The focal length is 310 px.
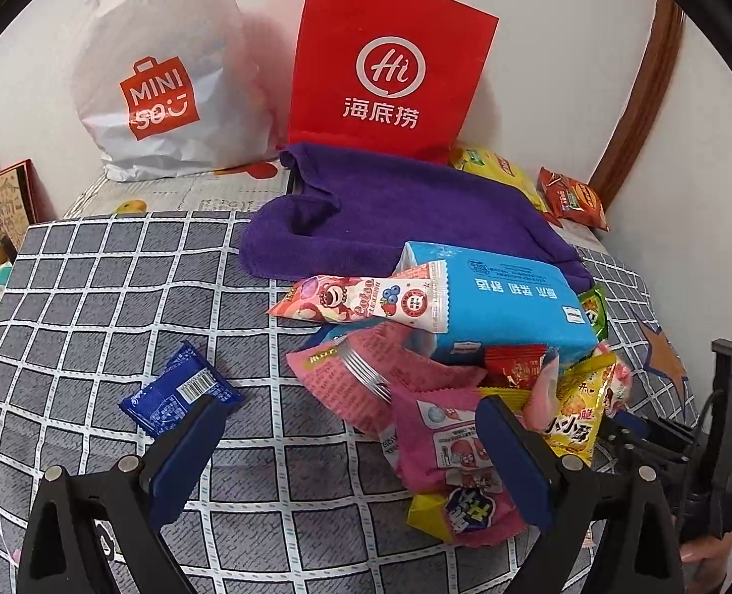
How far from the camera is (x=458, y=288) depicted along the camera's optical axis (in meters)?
0.18

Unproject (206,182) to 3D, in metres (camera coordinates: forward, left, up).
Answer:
(0.314, 0.186, 0.137)

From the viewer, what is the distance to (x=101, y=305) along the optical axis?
0.18 m

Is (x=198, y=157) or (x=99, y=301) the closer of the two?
(x=99, y=301)

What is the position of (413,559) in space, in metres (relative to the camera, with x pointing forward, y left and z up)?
(0.119, -0.027, -0.138)

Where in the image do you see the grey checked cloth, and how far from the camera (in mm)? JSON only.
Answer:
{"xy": [103, 288], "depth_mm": 186}

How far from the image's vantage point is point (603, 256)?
0.42 metres

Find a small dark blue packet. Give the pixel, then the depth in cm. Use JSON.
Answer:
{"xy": [179, 394], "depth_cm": 14.3}

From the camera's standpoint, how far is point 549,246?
34.0 cm

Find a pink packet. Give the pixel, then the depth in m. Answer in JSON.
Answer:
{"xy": [452, 454], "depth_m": 0.115}

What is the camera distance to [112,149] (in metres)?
0.25

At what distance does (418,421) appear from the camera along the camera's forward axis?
4.94 inches

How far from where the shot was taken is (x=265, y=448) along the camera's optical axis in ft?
0.49

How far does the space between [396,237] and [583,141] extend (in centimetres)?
56.9

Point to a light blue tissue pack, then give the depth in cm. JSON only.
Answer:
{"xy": [508, 303], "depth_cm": 18.8}

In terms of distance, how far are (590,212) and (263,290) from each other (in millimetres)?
640

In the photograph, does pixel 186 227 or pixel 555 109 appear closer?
pixel 186 227

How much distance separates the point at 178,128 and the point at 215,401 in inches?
12.98

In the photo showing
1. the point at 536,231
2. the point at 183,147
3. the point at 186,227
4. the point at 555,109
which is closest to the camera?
the point at 186,227

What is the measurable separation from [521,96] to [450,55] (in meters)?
0.24

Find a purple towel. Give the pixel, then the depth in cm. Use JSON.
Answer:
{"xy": [407, 207], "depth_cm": 35.0}

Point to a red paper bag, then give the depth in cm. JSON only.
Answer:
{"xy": [386, 71], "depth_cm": 30.1}

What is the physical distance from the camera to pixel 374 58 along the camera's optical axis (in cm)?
28.7
